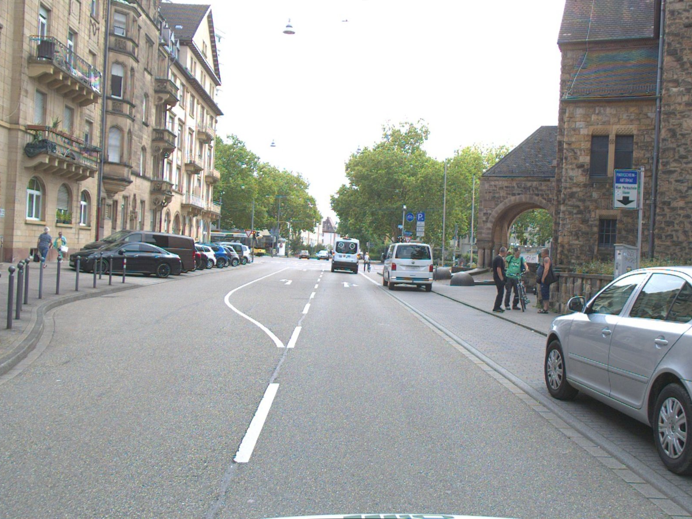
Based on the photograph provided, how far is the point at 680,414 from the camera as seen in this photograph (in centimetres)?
500

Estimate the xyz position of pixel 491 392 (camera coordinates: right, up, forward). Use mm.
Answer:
(1598, -1393, 7663)

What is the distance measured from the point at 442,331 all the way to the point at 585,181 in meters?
13.2

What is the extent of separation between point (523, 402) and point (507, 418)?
2.89 ft

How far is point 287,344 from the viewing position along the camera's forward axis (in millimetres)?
11084

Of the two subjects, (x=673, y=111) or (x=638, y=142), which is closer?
(x=673, y=111)

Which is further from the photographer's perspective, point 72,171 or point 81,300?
point 72,171

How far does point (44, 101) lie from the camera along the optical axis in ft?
105

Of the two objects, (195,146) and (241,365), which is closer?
(241,365)

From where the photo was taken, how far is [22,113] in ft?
96.9

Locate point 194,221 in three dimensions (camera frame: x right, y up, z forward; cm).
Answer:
(-1491, 356, 6898)

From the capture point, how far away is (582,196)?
24525 millimetres

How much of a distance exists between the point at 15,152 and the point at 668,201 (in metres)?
25.2

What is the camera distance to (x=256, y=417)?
6447mm

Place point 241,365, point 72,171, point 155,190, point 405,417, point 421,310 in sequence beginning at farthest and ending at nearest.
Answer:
point 155,190, point 72,171, point 421,310, point 241,365, point 405,417

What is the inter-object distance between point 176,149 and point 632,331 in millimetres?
57779

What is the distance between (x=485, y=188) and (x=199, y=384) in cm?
4288

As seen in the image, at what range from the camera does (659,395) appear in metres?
5.33

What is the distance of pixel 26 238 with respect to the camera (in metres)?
30.6

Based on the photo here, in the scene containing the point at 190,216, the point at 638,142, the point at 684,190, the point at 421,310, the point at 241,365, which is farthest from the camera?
the point at 190,216

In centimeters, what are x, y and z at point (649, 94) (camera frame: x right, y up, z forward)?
(1032, 536, 2352)

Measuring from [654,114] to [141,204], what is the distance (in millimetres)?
36369

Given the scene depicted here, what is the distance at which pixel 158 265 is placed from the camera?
30795 millimetres
